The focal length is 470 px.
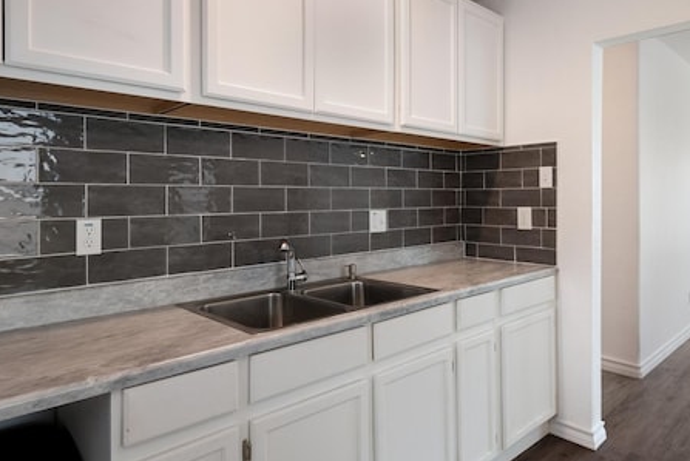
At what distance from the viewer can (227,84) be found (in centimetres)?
154

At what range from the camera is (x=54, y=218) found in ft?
5.14

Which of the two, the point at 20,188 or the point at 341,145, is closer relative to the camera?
the point at 20,188

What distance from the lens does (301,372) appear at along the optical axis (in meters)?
1.46

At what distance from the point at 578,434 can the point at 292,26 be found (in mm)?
2452

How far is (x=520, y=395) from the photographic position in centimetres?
229

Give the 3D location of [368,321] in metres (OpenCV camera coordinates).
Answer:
(0.08, 0.31, 1.62)

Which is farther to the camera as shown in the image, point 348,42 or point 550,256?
point 550,256

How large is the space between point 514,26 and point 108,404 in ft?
8.69

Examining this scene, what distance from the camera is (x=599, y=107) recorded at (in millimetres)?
2352

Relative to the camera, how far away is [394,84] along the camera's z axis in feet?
6.73

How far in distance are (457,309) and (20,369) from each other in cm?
145

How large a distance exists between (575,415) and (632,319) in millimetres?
1279

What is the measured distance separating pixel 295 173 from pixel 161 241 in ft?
2.12

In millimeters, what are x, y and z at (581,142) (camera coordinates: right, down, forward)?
(1253, -467, 2362)

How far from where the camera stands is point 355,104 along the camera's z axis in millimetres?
1910

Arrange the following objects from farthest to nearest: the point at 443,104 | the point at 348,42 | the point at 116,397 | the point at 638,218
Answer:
the point at 638,218 → the point at 443,104 → the point at 348,42 → the point at 116,397

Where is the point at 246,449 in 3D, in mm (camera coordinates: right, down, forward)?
(-265, 596, 1354)

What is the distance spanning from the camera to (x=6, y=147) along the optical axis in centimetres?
147

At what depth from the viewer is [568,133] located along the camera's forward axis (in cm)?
241

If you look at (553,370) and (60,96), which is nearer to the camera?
(60,96)

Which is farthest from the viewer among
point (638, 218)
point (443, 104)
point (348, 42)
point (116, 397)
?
point (638, 218)

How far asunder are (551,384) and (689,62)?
3.55 metres
